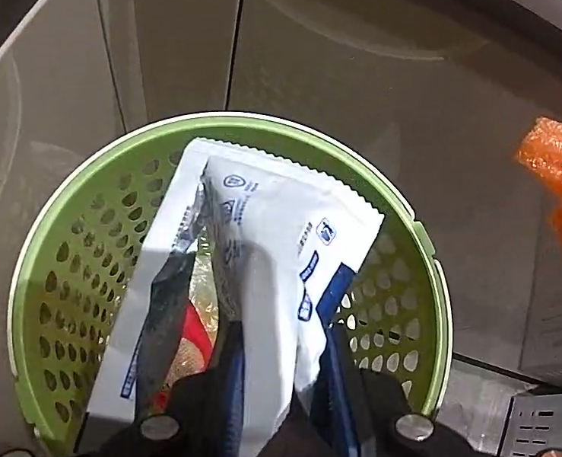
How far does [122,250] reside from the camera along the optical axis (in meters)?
0.373

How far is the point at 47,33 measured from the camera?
0.696 ft

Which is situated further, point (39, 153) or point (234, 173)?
point (39, 153)

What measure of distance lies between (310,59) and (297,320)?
238 mm

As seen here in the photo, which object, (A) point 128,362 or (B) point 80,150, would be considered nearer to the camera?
(A) point 128,362

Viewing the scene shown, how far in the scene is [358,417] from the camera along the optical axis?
0.082 metres

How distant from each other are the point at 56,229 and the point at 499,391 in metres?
1.046

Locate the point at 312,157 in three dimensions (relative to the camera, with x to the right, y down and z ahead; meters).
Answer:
(0.021, -0.048, 0.313)

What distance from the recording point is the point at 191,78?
0.363 m

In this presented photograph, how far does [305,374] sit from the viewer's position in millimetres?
107

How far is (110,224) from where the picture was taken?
32.7 centimetres

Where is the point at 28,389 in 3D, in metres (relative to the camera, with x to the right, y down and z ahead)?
(-0.140, 0.089, 0.223)

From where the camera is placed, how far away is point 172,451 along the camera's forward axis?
0.071 m

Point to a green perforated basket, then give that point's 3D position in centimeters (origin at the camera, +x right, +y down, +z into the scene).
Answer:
[49, 283], at (-14.7, 3.5, 27.2)

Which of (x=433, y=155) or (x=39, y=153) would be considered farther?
(x=433, y=155)

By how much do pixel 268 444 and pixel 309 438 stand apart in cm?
1.0

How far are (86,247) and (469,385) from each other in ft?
3.100

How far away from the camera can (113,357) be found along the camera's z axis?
140 mm
